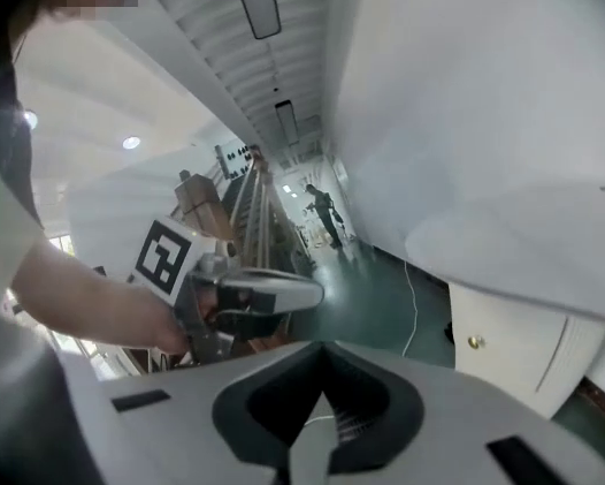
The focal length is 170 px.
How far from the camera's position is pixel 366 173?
1.932 m

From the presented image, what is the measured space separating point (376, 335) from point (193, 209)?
1.346 meters

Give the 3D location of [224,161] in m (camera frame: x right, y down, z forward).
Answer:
(-2.459, -2.534, 5.082)

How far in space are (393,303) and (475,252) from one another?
1.325 meters

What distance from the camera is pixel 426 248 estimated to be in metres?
0.270

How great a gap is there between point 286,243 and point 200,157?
3466 millimetres

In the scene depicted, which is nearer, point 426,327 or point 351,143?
point 426,327

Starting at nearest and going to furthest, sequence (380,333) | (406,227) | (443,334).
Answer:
(443,334) → (380,333) → (406,227)

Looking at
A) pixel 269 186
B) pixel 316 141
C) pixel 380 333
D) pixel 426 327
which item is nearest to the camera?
pixel 426 327

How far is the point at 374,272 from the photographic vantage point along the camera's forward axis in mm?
2048

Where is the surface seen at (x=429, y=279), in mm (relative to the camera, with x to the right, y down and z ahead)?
(1131, 319, 1291)

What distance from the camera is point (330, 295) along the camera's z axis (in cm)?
197.8

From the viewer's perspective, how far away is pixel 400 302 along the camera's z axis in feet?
4.107

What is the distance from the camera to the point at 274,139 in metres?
3.167

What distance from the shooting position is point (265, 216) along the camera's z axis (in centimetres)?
210.9

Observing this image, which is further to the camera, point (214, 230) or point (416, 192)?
point (416, 192)

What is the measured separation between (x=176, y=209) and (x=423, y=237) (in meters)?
3.203

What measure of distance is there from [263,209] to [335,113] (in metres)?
1.602

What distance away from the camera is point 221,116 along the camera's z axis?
176.2cm

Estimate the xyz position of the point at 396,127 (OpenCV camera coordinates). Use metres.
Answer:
(0.634, -0.822, 1.000)

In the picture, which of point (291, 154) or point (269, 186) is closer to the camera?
point (269, 186)

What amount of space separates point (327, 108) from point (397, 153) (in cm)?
176.7

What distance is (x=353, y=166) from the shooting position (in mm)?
2273
